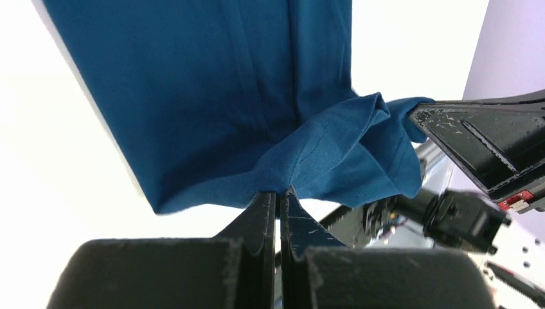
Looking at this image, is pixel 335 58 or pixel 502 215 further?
pixel 502 215

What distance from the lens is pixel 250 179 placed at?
140mm

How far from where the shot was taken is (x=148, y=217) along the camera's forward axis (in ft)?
0.668

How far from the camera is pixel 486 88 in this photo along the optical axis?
59.3 centimetres

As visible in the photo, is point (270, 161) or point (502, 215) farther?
point (502, 215)

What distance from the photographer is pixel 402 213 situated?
47.2 centimetres

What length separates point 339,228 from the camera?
0.406 meters

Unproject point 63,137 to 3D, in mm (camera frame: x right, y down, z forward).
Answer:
(-118, -9, 152)

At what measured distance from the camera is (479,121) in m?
0.198

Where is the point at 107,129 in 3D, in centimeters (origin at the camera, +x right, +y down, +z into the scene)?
(-10.2, -1.5, 16.5)

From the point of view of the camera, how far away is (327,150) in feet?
0.493

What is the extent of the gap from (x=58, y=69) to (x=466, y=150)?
0.267 m

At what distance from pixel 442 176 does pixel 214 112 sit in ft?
2.101

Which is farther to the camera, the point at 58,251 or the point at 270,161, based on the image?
the point at 58,251

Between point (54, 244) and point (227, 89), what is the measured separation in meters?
0.148

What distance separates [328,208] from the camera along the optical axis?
375mm

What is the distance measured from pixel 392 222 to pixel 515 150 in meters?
0.345
